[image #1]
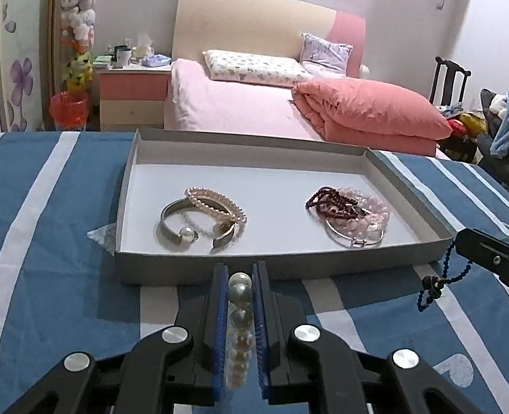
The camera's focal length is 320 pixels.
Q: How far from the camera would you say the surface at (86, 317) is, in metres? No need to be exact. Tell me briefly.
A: Roughly 0.2 meters.
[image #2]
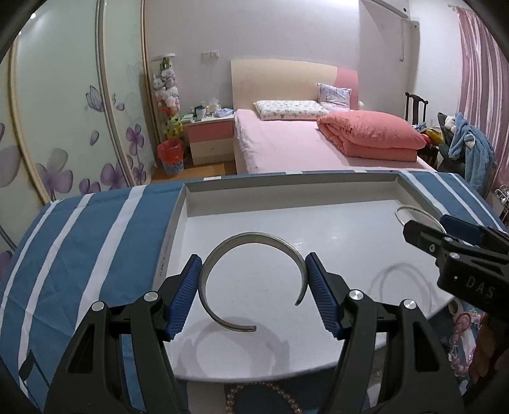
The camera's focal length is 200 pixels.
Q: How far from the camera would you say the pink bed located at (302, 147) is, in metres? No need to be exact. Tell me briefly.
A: 1.2 meters or so.
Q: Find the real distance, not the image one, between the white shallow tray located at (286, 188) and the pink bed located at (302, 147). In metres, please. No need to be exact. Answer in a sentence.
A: I get 1.0 meters.
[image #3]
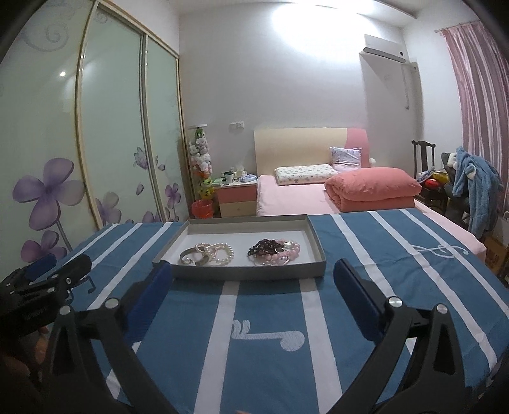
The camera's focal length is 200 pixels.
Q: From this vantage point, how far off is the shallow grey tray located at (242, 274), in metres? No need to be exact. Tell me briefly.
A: 0.3 meters or so.
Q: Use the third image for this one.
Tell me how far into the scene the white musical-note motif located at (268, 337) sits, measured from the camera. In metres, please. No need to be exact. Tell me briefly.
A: Depth: 0.2 meters.
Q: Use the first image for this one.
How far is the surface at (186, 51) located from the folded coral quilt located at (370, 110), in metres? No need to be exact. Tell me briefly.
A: Roughly 1.4 meters.
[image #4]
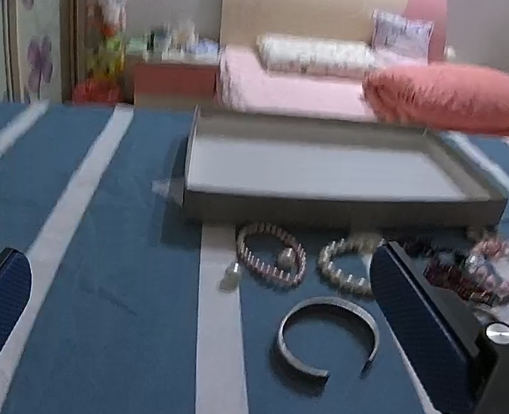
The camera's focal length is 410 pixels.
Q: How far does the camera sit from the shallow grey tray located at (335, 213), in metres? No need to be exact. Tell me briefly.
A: Approximately 0.3 meters.
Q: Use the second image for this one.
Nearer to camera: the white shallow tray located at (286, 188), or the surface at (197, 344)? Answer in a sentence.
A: The surface at (197, 344) is in front.
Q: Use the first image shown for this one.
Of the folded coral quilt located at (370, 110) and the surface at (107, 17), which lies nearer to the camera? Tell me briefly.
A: The folded coral quilt located at (370, 110).
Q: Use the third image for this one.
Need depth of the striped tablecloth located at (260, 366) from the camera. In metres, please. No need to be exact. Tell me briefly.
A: Approximately 0.2 meters.
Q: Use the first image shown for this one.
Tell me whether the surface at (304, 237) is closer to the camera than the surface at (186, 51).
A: Yep.
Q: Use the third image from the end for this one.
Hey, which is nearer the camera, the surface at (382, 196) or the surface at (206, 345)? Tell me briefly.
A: Going with the surface at (206, 345).
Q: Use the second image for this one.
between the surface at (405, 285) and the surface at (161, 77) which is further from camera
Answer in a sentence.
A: The surface at (161, 77) is more distant.
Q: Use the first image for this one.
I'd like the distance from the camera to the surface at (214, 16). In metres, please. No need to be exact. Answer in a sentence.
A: I'd say 1.9 meters.
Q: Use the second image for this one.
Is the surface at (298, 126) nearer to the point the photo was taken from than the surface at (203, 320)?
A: Nope.
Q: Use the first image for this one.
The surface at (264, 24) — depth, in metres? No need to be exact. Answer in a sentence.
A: It's 2.0 meters away.
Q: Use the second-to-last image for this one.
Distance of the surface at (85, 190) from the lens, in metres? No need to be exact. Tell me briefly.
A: Approximately 0.8 meters.
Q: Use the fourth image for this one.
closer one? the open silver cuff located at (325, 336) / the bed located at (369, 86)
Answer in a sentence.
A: That's the open silver cuff.
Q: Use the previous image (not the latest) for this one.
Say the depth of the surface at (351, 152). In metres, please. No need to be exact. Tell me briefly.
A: 2.1 meters.
